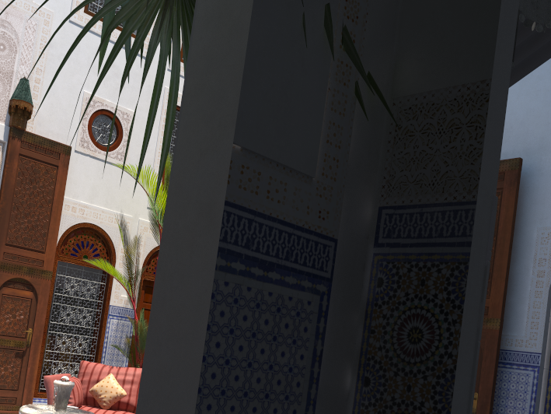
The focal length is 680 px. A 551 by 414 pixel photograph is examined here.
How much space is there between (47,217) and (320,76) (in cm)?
492

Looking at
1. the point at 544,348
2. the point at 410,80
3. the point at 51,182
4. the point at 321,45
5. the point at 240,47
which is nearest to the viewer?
the point at 240,47

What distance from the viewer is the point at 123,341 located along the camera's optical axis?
6466 mm

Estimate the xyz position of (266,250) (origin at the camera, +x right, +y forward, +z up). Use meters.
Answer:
(-0.02, 1.34, -0.09)

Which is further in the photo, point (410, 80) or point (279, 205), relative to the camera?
point (410, 80)

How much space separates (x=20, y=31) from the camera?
19.5 ft

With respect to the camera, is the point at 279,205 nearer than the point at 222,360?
No

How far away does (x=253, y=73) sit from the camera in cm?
133

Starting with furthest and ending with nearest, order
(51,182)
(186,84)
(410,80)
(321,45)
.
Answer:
(51,182) → (410,80) → (321,45) → (186,84)

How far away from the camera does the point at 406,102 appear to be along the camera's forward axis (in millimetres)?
1648

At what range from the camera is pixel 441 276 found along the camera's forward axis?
1464 millimetres

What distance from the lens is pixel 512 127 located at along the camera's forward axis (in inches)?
206

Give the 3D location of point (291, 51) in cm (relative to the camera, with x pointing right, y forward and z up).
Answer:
(3, 141, 30)

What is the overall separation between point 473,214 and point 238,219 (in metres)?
0.51

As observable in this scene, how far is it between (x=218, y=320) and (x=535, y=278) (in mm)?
4022

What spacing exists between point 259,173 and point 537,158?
13.6 feet

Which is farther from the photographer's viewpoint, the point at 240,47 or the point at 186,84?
the point at 186,84

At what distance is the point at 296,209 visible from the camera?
1.41 m

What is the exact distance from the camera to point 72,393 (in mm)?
4824

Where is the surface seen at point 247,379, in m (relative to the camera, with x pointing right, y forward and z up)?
(-0.05, 1.28, -0.33)

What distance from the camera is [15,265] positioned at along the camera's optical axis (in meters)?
5.65

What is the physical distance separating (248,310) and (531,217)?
4.08 metres

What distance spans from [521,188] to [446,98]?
12.2ft
